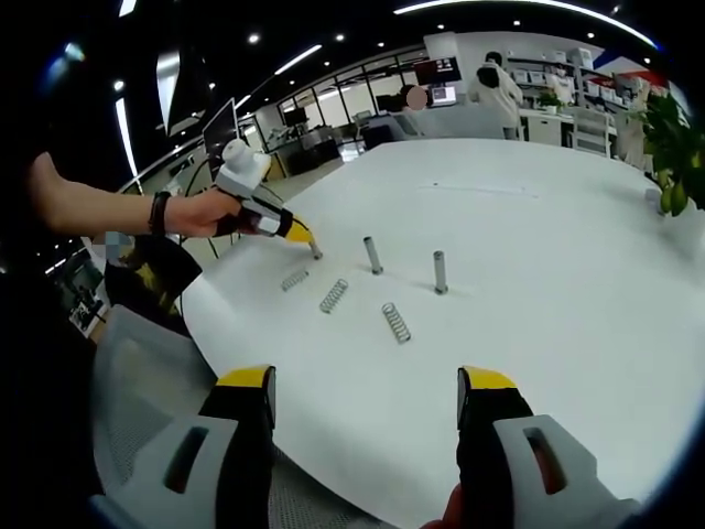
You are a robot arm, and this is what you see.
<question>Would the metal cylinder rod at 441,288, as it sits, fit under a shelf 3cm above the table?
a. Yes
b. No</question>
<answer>b. No</answer>
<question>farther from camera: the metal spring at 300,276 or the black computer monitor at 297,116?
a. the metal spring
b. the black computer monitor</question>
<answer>b. the black computer monitor</answer>
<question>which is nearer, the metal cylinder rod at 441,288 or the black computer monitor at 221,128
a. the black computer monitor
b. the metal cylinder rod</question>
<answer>b. the metal cylinder rod</answer>
